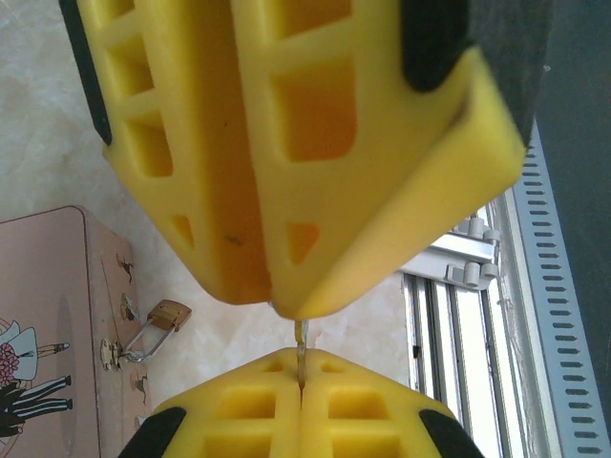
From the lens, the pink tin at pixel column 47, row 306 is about 10 inches away.
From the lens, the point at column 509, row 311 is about 13 inches away.
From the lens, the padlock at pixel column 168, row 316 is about 13 inches away.
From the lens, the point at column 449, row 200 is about 2 inches away.
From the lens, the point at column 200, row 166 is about 2 inches away.
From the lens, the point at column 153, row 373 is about 13 inches away.
